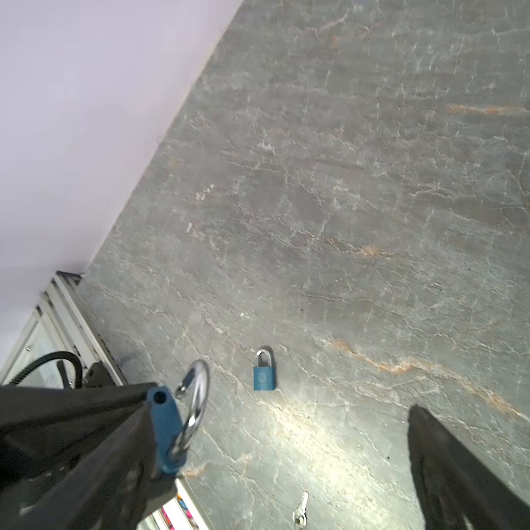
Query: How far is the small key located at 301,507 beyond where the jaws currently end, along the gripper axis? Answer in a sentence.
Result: The fingertips would come level with the small key located at 301,507 after a forward move of 3.9 inches.
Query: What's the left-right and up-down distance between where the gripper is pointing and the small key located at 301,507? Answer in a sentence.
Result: Relative to where the gripper currently aims, the small key located at 301,507 lies 0.9 inches right and 10.3 inches down.
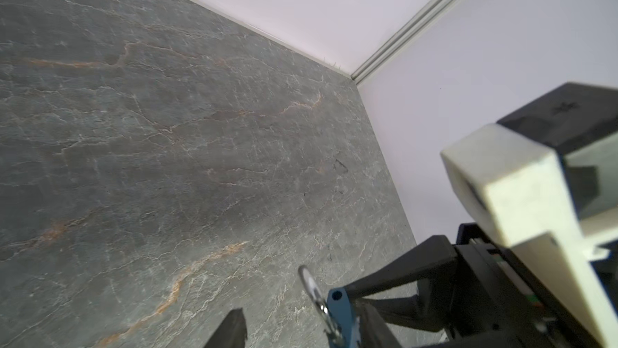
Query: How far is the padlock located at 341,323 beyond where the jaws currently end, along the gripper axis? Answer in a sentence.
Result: The fingertips would come level with the padlock located at 341,323 after a forward move of 1.0 inches.
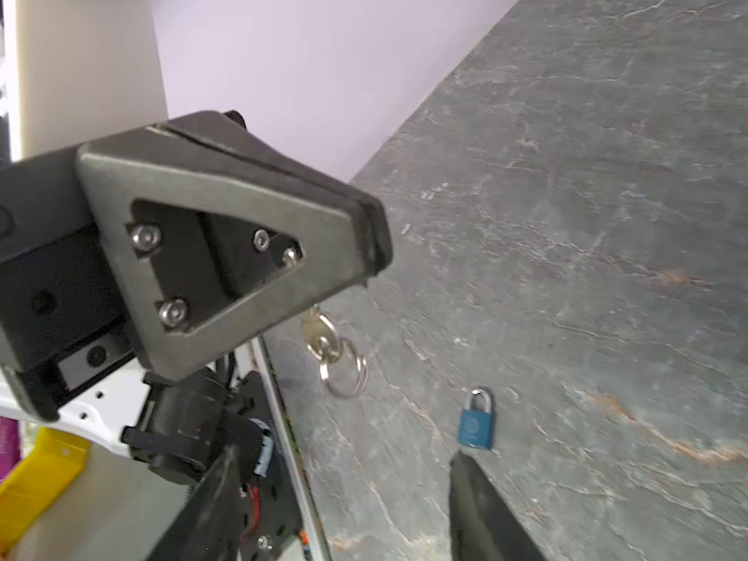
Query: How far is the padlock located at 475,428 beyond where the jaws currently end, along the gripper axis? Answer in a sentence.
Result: The fingertips would come level with the padlock located at 475,428 after a forward move of 7.3 inches.
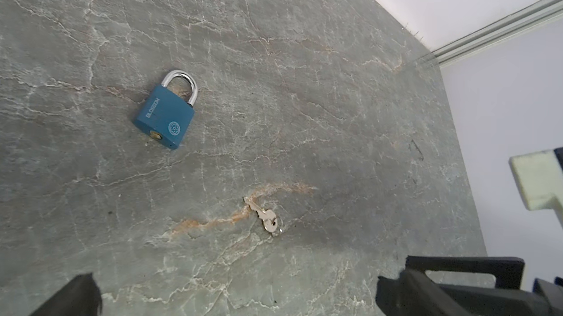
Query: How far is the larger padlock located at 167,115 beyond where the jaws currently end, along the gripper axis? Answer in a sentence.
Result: The fingertips would come level with the larger padlock located at 167,115 after a forward move of 5.8 inches.
